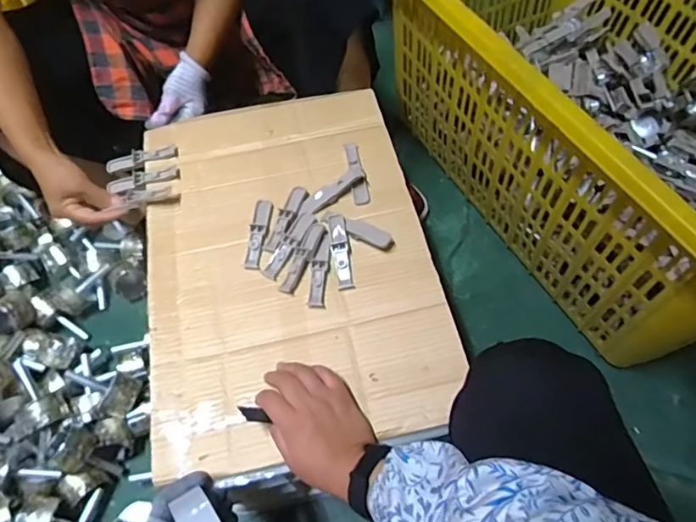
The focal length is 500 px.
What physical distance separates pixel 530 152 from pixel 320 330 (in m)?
0.421

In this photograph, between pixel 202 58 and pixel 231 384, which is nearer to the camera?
pixel 231 384

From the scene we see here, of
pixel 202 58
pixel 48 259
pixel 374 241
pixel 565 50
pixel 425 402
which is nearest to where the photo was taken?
pixel 425 402

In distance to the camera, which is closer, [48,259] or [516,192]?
[516,192]

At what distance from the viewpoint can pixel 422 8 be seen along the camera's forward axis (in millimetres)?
803

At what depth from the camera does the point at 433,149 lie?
3.410 feet

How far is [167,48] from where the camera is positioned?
0.838 metres

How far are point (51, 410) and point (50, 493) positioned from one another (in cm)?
11.8

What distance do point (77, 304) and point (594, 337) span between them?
88.6 centimetres

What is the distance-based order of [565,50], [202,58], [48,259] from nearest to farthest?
[202,58] → [48,259] → [565,50]

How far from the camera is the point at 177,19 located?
818 mm

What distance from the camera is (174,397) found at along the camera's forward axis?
54.7cm

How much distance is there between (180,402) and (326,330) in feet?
0.580

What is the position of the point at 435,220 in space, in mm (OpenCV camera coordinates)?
(171, -79, 984)

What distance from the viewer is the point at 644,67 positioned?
39.80 inches

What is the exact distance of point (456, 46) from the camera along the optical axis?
76.7 cm

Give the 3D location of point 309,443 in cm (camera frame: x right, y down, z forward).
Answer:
(-3.7, 17.4, 48.1)

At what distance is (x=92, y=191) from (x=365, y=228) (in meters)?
0.353

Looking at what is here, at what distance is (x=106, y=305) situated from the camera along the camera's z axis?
932mm

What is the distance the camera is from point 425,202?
0.987m

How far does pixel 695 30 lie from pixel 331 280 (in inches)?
35.89

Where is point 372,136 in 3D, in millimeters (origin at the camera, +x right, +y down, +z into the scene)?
(35, -177, 718)

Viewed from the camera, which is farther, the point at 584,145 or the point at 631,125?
the point at 631,125
